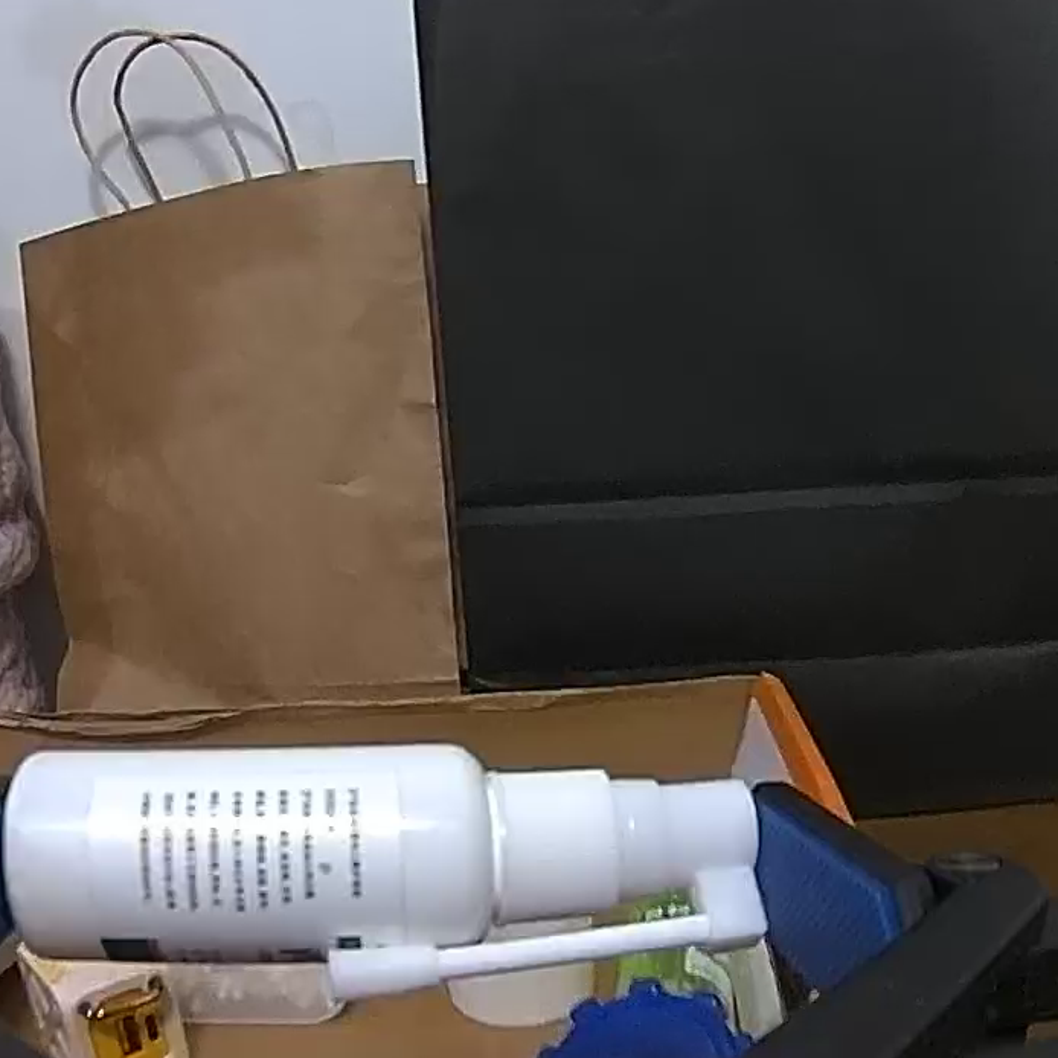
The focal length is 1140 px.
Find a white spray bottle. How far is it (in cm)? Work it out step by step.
Pixel: (255, 851)
Edge pixels: (382, 746), (386, 996)
Apparent size = sqrt((386 - 382)^2 + (996 - 746)^2) = 250 px
Real size: about 2.9 cm
Distance from the camera = focal length * real size / apparent size = 1140 * 2.9 / 250 = 13.2 cm
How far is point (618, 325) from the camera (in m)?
0.400
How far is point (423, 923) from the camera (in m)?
0.123
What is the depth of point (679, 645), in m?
0.414
